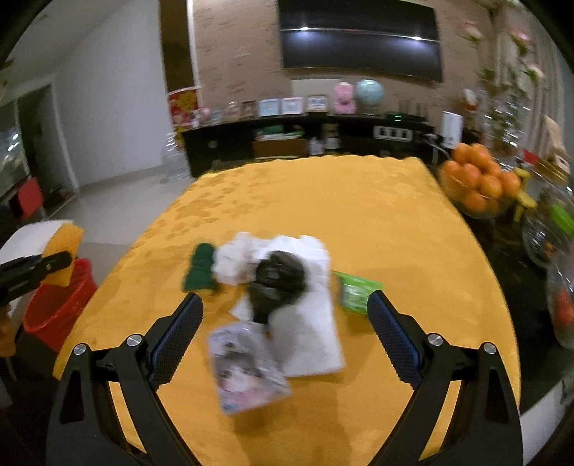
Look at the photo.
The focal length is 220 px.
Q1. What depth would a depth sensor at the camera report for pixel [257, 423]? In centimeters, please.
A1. Around 12.5 centimetres

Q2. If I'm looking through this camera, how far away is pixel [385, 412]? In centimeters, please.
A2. Around 11.9 centimetres

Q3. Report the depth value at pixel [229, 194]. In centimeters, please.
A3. Around 45.0 centimetres

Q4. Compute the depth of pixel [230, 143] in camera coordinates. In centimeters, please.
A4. Around 134.9 centimetres

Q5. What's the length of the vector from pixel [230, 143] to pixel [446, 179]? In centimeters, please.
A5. Around 131.6 centimetres

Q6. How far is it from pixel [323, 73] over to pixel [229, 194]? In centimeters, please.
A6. Around 147.9 centimetres

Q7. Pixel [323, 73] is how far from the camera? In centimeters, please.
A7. Around 131.5 centimetres

